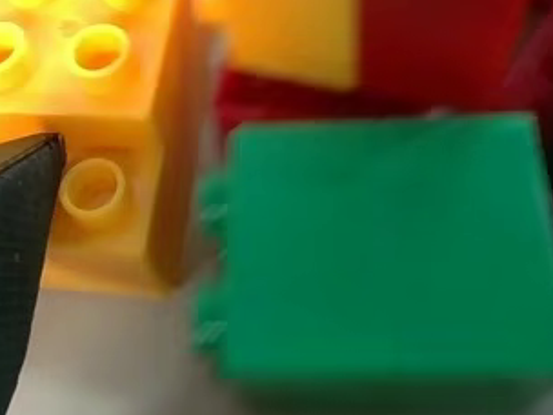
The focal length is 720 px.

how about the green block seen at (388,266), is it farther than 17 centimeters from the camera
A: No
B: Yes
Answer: A
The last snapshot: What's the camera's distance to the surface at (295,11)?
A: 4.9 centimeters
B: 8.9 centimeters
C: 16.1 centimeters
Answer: B
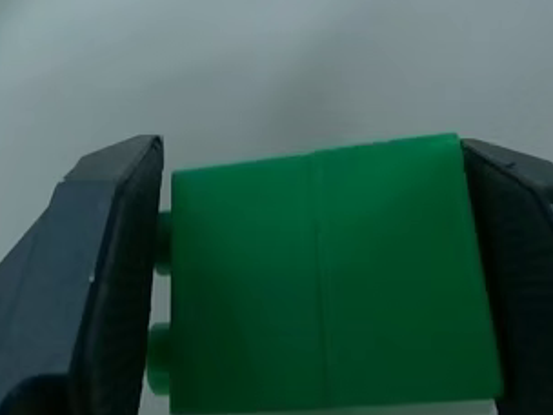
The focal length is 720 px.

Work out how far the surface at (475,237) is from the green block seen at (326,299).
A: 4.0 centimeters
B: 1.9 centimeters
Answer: B
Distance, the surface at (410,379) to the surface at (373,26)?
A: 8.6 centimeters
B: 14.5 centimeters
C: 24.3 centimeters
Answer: A
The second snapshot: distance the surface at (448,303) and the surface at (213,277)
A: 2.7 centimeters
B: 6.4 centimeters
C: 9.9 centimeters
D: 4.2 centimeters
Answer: A
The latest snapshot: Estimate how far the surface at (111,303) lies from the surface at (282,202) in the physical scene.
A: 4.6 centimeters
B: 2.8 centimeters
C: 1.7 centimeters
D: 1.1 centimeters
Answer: B
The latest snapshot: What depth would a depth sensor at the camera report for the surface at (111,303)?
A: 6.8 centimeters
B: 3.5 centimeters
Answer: A
